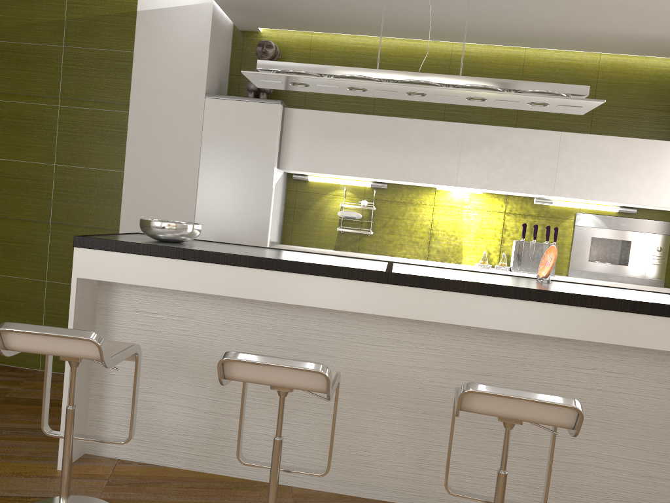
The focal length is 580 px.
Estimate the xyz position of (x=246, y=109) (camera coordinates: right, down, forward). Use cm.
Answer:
(-61, -97, 396)

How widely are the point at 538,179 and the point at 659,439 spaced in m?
1.82

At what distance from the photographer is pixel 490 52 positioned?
421 centimetres

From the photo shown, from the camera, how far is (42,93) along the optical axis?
4.12 meters

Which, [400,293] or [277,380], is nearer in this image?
[277,380]

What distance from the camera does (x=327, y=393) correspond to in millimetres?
2000

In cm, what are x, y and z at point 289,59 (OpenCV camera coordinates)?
(-34, -145, 437)

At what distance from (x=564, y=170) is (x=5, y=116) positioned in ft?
12.9

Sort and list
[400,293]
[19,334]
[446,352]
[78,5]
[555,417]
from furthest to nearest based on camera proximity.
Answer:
[78,5]
[446,352]
[400,293]
[19,334]
[555,417]

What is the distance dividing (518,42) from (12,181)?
371 centimetres

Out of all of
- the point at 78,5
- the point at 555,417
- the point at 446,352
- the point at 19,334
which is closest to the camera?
the point at 555,417

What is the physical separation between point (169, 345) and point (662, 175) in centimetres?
326

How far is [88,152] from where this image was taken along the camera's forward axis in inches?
161

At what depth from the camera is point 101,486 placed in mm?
2679

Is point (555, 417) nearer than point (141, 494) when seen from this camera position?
Yes

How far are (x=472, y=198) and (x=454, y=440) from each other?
2.03 m

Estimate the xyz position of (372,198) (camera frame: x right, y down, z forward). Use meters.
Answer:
(0.28, -0.40, 4.36)

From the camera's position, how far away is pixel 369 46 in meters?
4.30

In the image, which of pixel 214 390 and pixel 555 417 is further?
pixel 214 390

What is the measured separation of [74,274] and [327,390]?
4.78 ft

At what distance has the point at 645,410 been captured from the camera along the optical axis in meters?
2.67

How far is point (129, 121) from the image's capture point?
160 inches

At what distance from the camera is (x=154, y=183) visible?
13.3ft
